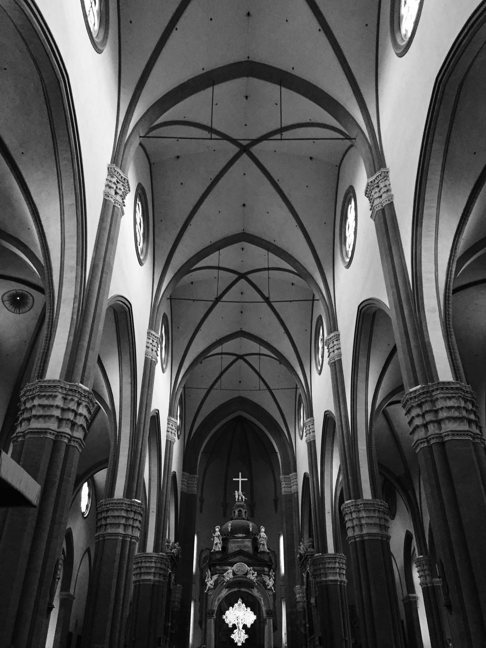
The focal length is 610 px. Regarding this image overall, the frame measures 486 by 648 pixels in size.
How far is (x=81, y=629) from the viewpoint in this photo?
1130 inches

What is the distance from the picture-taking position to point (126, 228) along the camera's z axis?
16.4 meters

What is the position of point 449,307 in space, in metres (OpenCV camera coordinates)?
(3.97, -0.32, 11.70)

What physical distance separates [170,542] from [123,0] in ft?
63.6

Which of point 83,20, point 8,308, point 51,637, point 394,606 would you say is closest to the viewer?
point 83,20

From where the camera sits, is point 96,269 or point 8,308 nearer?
point 96,269

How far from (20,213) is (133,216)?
4354 mm

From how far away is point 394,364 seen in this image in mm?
18703

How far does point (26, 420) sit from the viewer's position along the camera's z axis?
10.1 m

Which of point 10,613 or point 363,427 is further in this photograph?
point 363,427

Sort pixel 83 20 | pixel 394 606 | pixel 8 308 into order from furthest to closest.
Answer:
pixel 8 308 → pixel 394 606 → pixel 83 20

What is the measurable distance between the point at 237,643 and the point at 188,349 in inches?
554

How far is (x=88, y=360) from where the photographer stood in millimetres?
11141

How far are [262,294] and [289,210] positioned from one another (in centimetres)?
534

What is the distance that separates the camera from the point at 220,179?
20453 mm

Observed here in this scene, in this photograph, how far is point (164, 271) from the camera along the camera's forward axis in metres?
20.6

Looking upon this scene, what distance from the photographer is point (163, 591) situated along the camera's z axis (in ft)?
68.1

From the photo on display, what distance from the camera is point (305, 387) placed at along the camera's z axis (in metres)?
25.2

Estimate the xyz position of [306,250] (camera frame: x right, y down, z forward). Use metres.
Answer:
(2.21, -2.58, 21.33)

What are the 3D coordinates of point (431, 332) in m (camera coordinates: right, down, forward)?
(3.54, 0.17, 11.42)

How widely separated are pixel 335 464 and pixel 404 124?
1360 centimetres

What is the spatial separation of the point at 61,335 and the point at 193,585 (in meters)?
24.8

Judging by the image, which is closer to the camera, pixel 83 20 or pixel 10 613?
pixel 10 613
